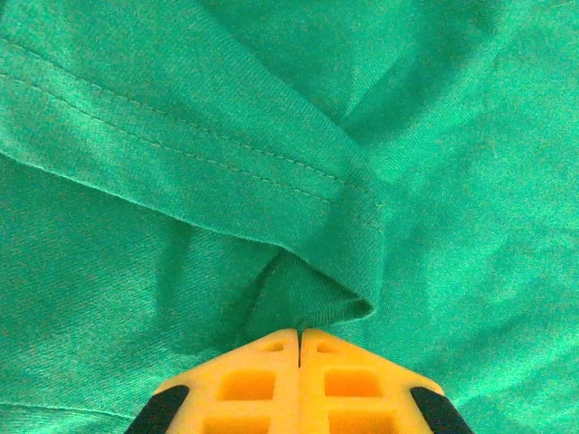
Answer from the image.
Distance to pixel (549,274) exceeds distance to pixel (369,194) by how much? (in cm) -> 3.3
Quick check: how far is pixel (493,63) from pixel (483,413)? (in cm) -> 12.5
Out of pixel (380,384) and pixel (493,63), which one is the farther away? -> pixel (493,63)
Give me the range from the camera to pixel (343,137). (in cm) -> 9.7
Of pixel (483,413) and pixel (174,328), which sits deeper in the scene? -> pixel (483,413)
